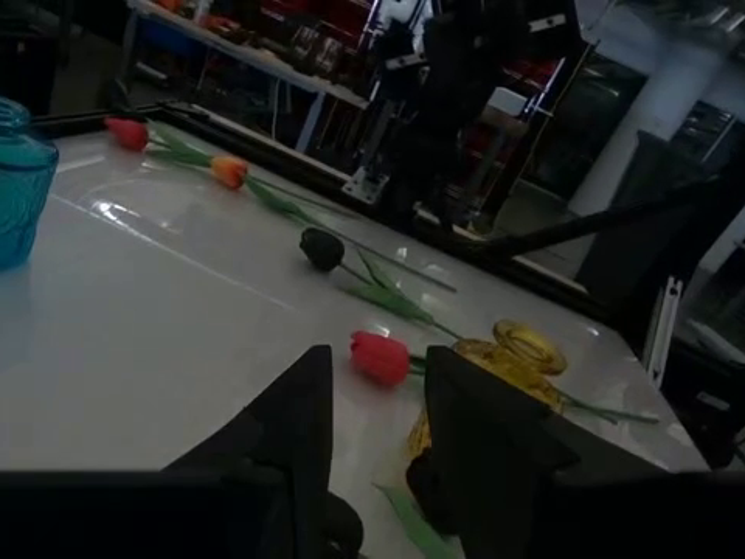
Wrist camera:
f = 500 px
Q: If you convert top-origin pixel y to y-up coordinates using y' = height - y, which has the smaller y', the red flower located at (x=382, y=364) or the leaf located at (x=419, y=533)?
A: the leaf
Q: If the screen darkens row by row starting at the top, which of the red flower located at (x=382, y=364) or the leaf goes dark first?
A: the red flower
